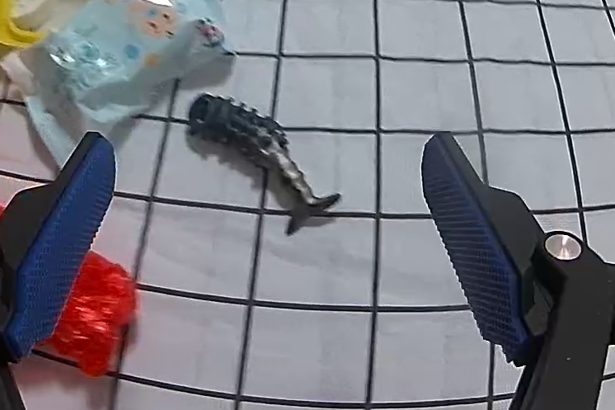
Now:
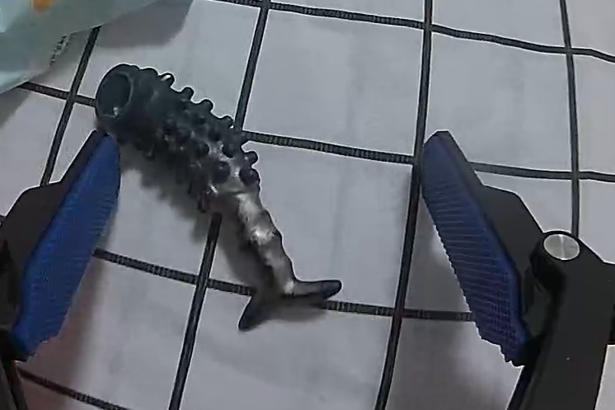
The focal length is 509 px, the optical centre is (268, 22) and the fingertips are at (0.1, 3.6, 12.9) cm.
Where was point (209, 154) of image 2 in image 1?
[259, 134]
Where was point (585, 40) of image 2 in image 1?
[484, 53]
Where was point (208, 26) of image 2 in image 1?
[245, 71]
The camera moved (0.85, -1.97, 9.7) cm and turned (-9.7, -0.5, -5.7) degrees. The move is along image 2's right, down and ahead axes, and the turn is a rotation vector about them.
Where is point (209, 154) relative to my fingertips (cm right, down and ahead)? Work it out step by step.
In image 1: (259, 134)
Lens distortion: small
With the camera's turn undone = (259, 134) rotated by (9.7, 0.5, 5.7) degrees = (257, 45)
Disparity in y = 45 − 154 = -109 px
Pixels from centre = 45 − 22 = 23 px
Depth = (focal length × move down − pixels from centre × move ahead) ÷ disparity = (509 × (-1.97) − 23 × 9.7) ÷ (-109) = (-1002.73 − 223.1) ÷ (-109) = -1225.83 ÷ (-109) = 11.2 cm
Right of the camera = (x − centre x) × depth ÷ focal length = (209 − 268) × 11.2 ÷ 509 = -1.3 cm
Down from the camera = (y − centre y) × depth ÷ focal length = (154 − 22) × 11.2 ÷ 509 = 2.9 cm
Offset = (right, down, depth) − fingertips = (-1.3, 2.9, 11.2) − (0.1, 3.6, 12.9) = (-1.4, -0.7, -1.7) cm
Between the fingers? maybe
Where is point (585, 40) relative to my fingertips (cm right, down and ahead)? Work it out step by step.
In image 1: (484, 53)
Lens distortion: too large to triangulate
Depth by eye ≈ 13.6 cm
Right of the camera ≈ 9.9 cm
Down from the camera ≈ 0.6 cm
Offset = (right, down, depth) − fingertips = (9.9, 0.6, 13.6) − (0.1, 3.6, 12.9) = (9.8, -3.0, 0.7) cm
Between the fingers? no
